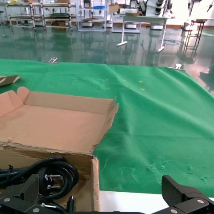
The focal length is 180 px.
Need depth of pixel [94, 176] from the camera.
Maybe 22.7 centimetres.

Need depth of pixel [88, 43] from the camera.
Maybe 386.8 centimetres.

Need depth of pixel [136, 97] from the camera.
Maybe 49.2 centimetres.

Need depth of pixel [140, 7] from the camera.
Maybe 324.4 centimetres.

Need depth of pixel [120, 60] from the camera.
Maybe 306.1 centimetres.

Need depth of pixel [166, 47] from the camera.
Maybe 370.9 centimetres.

